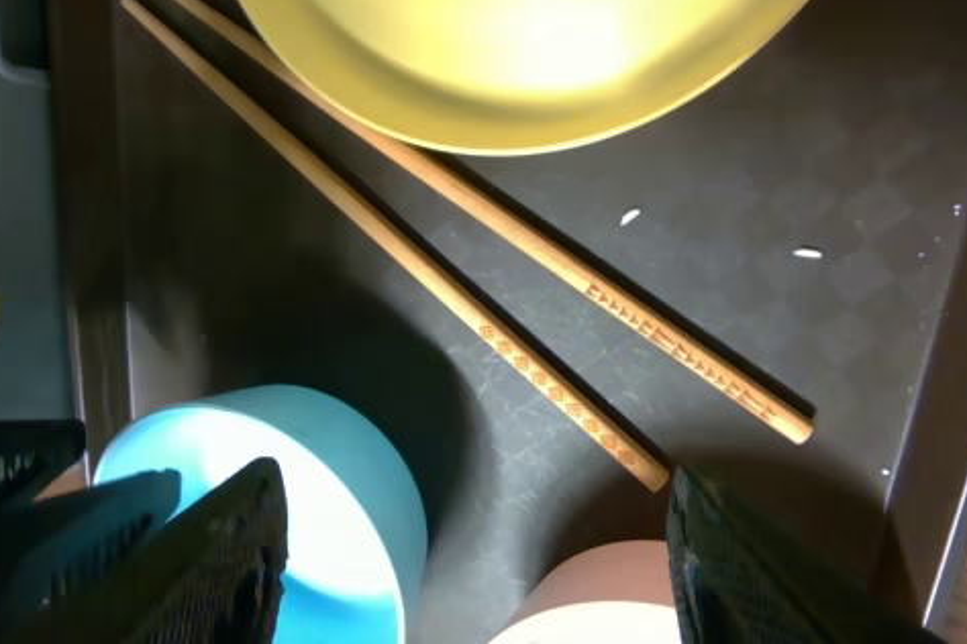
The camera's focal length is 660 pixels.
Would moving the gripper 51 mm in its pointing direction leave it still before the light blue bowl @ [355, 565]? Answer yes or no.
yes

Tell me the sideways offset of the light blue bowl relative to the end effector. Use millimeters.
left: 43 mm

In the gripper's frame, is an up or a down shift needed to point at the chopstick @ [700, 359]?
down

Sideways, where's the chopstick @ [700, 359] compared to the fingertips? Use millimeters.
right: 65 mm

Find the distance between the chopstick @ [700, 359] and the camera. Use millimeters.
187 mm

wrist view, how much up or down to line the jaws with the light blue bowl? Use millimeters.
down: 132 mm

